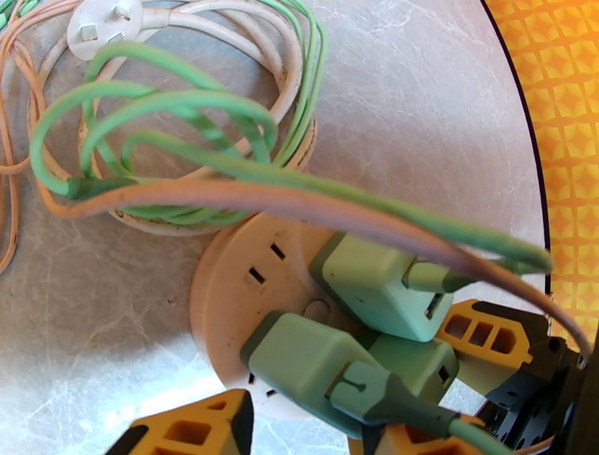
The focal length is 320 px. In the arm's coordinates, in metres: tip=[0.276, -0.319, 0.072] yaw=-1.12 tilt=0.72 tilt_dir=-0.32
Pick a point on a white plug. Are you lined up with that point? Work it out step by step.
White plug: pixel (121, 25)
Spot straight below the gripper: (308, 394)
Offset right in the image: about -0.071 m
Offset up in the image: about 0.145 m
Image right, in the arm's axes = (cos(yaw), sin(yaw)) = (cos(-1.12), sin(-1.12)) = (0.436, -0.900)
Image up, in the arm's axes = (-sin(yaw), cos(yaw)) = (0.900, 0.436)
Move = offset right * image right + offset up * image up = -0.071 * (0.436, -0.900) + 0.145 * (0.900, 0.436) = (0.100, 0.127) m
Target = tip + move = (0.276, -0.319) + (0.100, 0.127) = (0.376, -0.192) m
Distance to move = sqrt(0.100^2 + 0.127^2) = 0.162 m
Lined up (within 0.02 m)? 0.162 >= 0.02, so no
